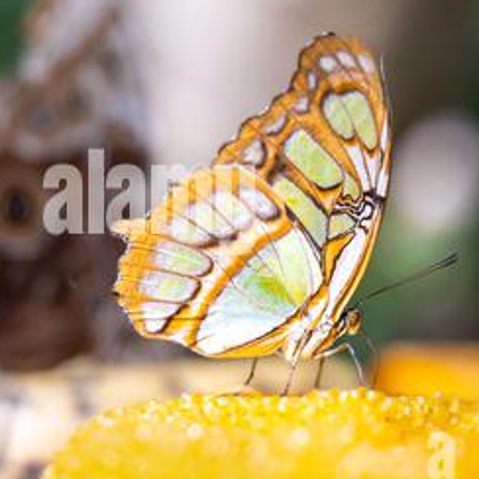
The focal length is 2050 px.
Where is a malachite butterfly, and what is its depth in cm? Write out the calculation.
Location: (271, 222)
Opposite edges: (185, 344), (377, 65)
Size in the image = sqrt((377 - 185)^2 + (344 - 65)^2) = 339 px
Actual size ≈ 4.5 cm
Distance from the camera = focal length * actual size / size in the image = 2050 * 4.5 / 339 = 27.2 cm
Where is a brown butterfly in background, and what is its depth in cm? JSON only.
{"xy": [4, 189], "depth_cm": 40.6}
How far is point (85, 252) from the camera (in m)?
0.395
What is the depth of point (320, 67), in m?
0.267
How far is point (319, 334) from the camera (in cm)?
26.9
